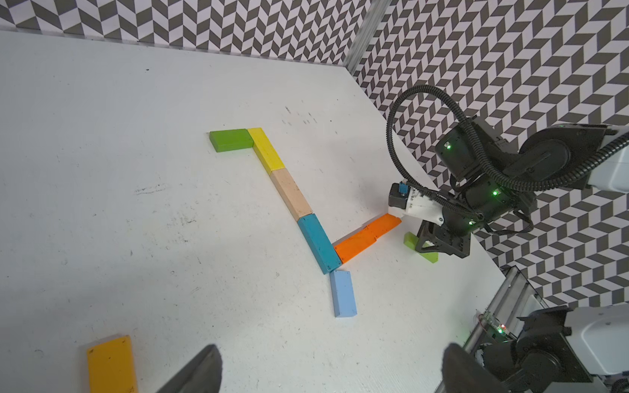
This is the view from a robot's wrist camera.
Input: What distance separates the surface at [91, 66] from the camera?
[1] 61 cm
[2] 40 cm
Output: [2]
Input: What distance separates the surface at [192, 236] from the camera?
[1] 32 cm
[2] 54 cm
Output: [1]
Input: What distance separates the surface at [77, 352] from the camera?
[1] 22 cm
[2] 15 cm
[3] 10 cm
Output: [1]
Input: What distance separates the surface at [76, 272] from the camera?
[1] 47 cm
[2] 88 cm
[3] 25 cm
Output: [3]
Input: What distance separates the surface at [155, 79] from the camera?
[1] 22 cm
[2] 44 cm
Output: [2]
